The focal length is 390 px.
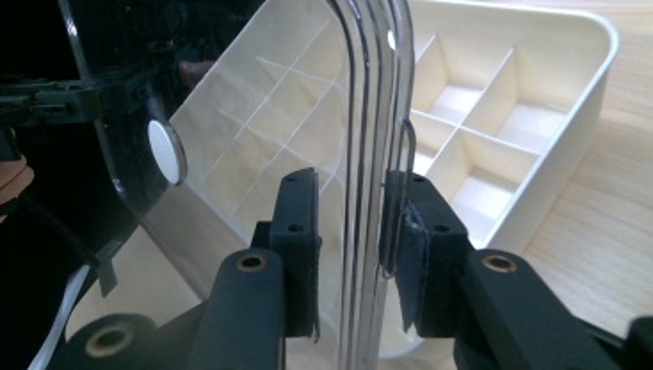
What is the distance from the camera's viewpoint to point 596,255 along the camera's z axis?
0.686 feet

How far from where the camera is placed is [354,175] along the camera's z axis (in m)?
0.082

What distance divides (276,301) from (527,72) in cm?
24.5

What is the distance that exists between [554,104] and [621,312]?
0.129 m

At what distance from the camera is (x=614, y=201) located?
21.6cm

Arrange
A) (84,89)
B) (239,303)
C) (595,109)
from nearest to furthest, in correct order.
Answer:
1. (239,303)
2. (595,109)
3. (84,89)

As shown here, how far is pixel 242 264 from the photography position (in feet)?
0.233

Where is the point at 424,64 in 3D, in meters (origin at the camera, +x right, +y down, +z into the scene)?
(0.070, -0.087, 0.278)

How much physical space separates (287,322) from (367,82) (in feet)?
0.166

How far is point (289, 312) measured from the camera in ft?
0.255

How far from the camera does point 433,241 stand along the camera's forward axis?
0.074m

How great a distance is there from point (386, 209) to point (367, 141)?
1.6cm

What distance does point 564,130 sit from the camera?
17.3 centimetres

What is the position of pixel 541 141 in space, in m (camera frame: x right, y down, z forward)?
(0.138, -0.028, 0.249)

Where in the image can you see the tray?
(564, 98)

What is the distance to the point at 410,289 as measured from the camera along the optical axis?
0.083 m

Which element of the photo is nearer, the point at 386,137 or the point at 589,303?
the point at 386,137

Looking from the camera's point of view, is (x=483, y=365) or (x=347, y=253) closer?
(x=483, y=365)
